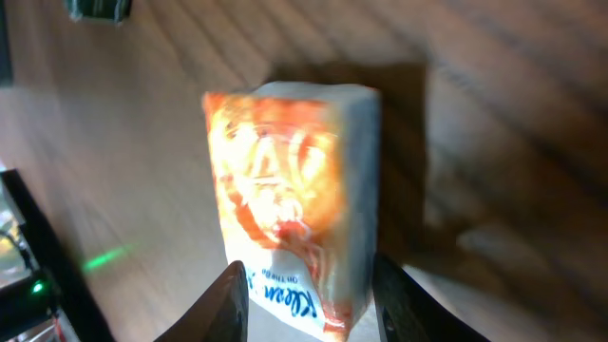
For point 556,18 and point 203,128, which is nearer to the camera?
point 556,18

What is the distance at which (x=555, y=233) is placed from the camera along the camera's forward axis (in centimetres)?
7.2

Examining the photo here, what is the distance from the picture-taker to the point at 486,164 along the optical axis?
77 mm

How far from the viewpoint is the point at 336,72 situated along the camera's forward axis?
0.313 ft

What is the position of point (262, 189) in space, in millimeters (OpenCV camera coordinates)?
(-11, 6, 89)

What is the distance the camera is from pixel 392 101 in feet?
0.286

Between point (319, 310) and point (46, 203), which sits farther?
point (46, 203)

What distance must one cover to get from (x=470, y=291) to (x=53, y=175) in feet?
1.328

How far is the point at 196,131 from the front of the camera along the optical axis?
0.149 m

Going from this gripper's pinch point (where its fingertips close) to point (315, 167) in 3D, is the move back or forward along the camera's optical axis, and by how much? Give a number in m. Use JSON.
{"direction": "back", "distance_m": 0.017}

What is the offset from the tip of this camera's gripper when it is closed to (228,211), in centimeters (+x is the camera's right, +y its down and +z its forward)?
(-2.3, -2.1, 0.5)

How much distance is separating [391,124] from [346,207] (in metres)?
0.029

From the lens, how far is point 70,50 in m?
0.216

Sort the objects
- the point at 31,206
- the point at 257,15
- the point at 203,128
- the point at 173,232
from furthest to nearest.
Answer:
the point at 31,206 → the point at 173,232 → the point at 203,128 → the point at 257,15

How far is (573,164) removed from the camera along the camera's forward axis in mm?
67

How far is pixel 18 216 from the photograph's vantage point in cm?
42.3

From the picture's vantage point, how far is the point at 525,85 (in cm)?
6.8

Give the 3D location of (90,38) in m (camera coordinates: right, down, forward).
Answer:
(-0.132, -0.082, 0.191)

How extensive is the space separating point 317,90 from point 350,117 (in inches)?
0.67

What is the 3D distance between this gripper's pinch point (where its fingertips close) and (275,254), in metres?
0.013

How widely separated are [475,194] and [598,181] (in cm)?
2.4

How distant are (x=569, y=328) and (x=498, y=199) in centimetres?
3.6

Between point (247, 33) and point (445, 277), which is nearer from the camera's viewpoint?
point (445, 277)

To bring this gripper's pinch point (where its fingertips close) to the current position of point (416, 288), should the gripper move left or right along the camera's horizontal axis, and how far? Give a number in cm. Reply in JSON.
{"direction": "right", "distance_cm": 2.7}

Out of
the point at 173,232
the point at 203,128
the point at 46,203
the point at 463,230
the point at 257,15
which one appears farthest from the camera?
the point at 46,203

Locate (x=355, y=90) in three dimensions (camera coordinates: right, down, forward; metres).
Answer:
(0.015, -0.022, 0.085)

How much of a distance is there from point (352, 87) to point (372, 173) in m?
0.025
